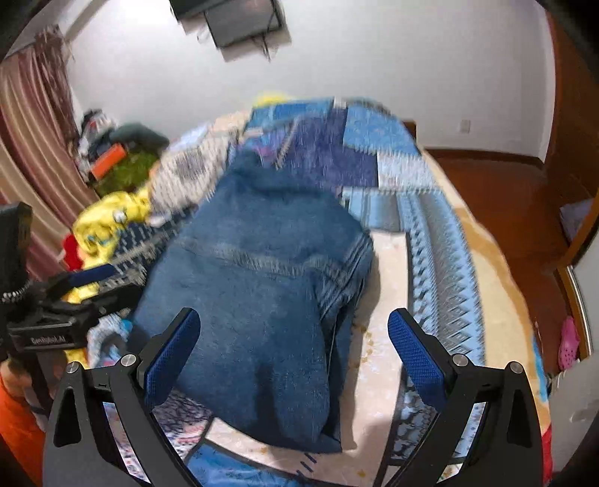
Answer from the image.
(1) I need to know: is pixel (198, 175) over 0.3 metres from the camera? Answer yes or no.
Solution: yes
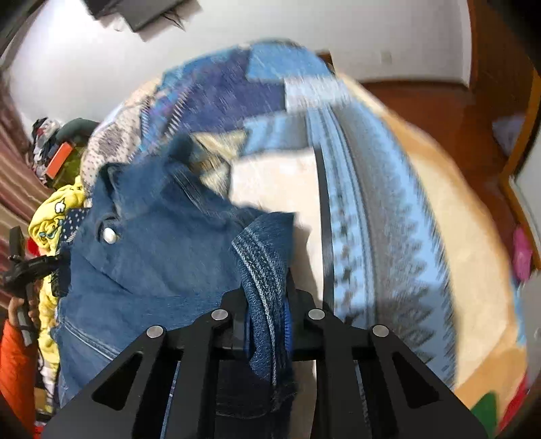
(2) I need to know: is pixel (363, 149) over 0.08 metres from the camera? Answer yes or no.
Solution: yes
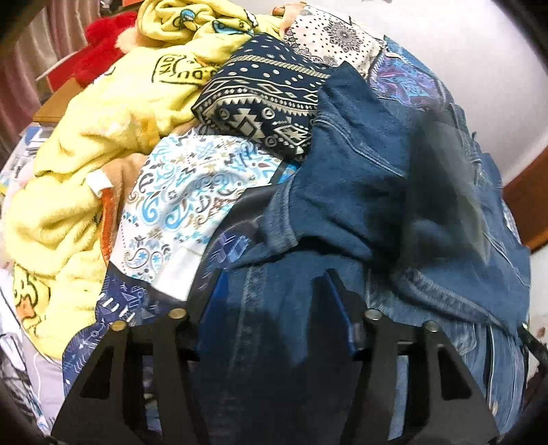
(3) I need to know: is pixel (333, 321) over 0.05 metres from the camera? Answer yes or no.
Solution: yes
